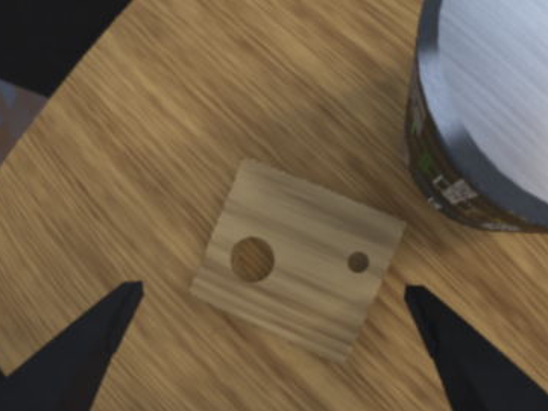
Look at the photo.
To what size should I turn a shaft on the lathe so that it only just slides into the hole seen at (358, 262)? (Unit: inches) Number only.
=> 0.3
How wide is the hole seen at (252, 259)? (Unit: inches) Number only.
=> 0.7
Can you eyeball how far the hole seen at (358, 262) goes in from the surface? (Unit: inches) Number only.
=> 0.3
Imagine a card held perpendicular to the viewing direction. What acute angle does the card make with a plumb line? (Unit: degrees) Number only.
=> 77
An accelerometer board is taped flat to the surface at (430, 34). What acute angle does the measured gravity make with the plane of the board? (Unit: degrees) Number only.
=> 46
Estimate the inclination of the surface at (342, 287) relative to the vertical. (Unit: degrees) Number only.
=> 90
